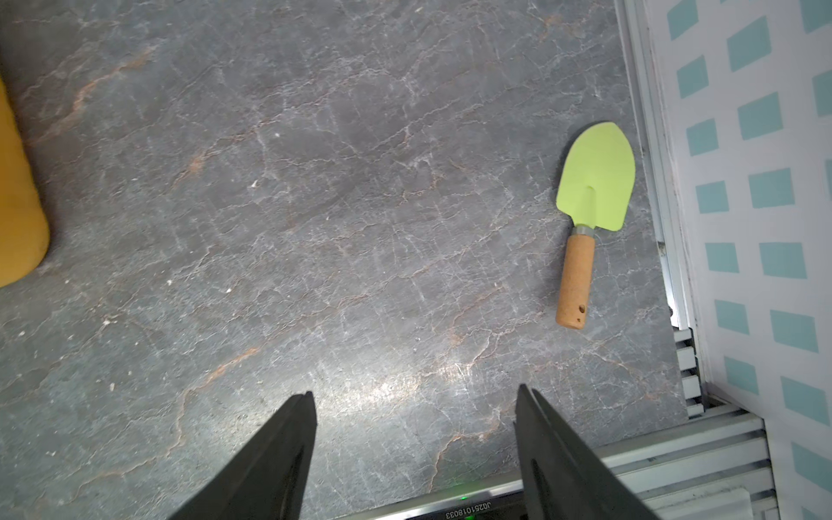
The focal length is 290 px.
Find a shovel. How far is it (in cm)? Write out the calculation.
Position in the image: (599, 168)
Edge pixels: (559, 323), (613, 123)
Apparent size = sqrt((613 - 559)^2 + (323 - 123)^2) = 207 px
Real size ≈ 19.1 cm
Depth = focal length * real size / apparent size = 290 * 19.1 / 207 = 26.8 cm
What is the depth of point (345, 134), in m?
0.277
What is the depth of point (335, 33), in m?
0.276
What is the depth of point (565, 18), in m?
0.290
